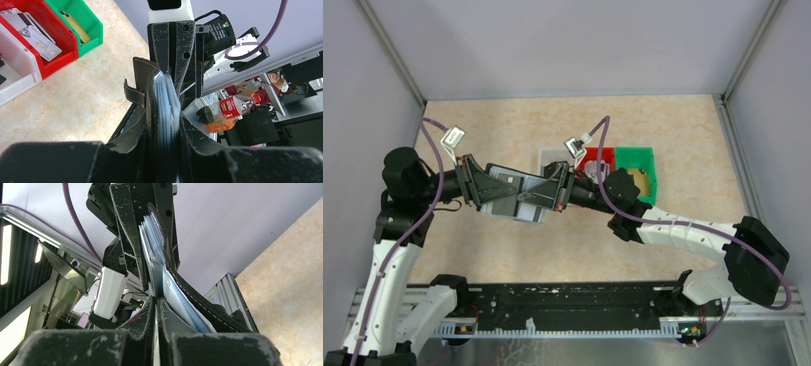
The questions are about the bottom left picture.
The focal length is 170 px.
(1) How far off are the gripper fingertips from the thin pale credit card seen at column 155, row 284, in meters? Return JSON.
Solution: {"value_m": 0.018}
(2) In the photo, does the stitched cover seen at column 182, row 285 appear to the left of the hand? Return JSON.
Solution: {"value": false}
